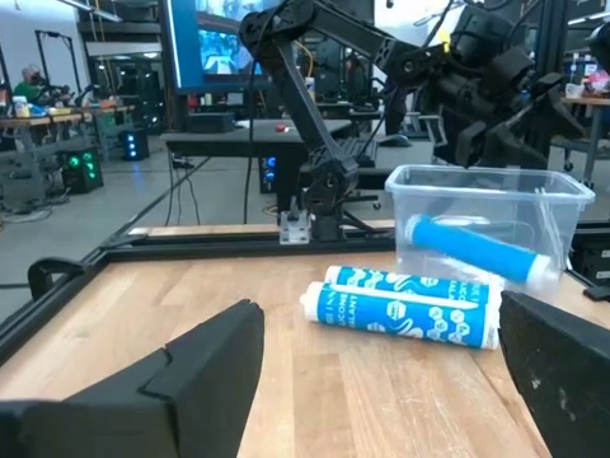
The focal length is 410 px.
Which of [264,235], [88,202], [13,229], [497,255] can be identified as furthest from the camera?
[88,202]

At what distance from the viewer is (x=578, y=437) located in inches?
2.77

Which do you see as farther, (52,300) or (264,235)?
(264,235)

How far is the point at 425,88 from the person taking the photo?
0.562 meters

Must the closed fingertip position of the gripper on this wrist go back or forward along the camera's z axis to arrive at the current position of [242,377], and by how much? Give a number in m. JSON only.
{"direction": "back", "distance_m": 0.020}

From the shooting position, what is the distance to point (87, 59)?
5.104m

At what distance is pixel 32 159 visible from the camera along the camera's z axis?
3.906m

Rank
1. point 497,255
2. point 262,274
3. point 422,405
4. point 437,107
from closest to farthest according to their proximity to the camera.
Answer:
point 422,405 → point 497,255 → point 437,107 → point 262,274

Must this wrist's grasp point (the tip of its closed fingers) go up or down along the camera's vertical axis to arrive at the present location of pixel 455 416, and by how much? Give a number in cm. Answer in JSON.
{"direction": "down", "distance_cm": 14.3}

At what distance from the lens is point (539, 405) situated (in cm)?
8.3

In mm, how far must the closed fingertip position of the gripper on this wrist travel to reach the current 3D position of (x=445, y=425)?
287

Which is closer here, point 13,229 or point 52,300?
point 52,300

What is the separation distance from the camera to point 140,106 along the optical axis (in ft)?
17.279

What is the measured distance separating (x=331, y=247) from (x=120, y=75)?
211.54 inches

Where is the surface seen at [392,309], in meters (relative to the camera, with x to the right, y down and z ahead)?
(0.096, 0.089, 0.444)

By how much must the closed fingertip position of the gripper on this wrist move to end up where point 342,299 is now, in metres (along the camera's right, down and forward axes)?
(0.024, 0.060, 0.355)

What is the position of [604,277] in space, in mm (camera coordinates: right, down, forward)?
(549, 90, 703)

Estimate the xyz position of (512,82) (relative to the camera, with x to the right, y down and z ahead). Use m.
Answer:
(0.264, -0.186, 0.499)

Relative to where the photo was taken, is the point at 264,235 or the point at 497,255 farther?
the point at 264,235

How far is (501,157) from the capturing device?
499 mm

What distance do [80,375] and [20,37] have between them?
18.395ft

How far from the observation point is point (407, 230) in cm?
53.9

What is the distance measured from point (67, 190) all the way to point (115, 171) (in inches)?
47.19

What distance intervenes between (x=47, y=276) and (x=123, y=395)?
63.5 centimetres

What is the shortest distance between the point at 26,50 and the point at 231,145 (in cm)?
492.7

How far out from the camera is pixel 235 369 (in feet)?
0.275

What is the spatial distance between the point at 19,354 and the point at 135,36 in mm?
5604
